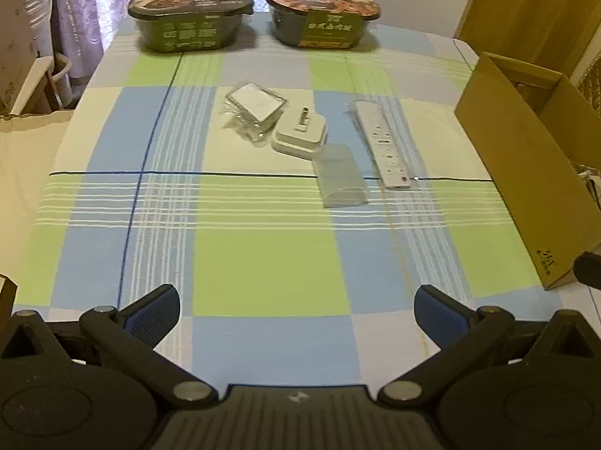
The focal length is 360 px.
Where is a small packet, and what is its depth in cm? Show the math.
Location: (256, 107)
Edges: (226, 95), (275, 124)
Size in pixels = √((275 − 226)² + (124 − 95)²) = 57 px
Real size ≈ 7.4 cm
Depth = focal length × real size ÷ size in pixels = 360 × 7.4 ÷ 57 = 46.7 cm
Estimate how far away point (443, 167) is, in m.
0.48
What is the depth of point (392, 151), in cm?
46.3
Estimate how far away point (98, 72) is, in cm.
49.7
